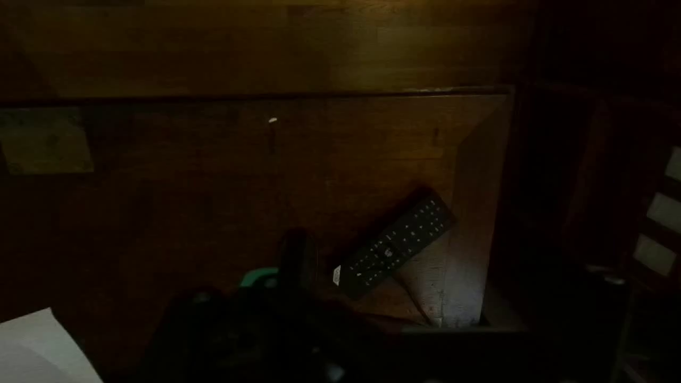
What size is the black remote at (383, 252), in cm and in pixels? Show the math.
Real size ≈ 16.1 cm
Endpoints: (340, 288), (445, 204)
Size in pixels = sqrt((445 - 340)^2 + (288 - 204)^2) = 134 px
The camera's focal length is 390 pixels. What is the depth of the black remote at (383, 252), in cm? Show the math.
Depth = focal length * real size / size in pixels = 390 * 16.1 / 134 = 46.9 cm
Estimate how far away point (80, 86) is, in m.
0.371
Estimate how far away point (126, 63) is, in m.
0.368
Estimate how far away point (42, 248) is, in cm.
42.9
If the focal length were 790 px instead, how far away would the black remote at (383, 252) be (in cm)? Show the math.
Depth = focal length * real size / size in pixels = 790 * 16.1 / 134 = 94.9 cm
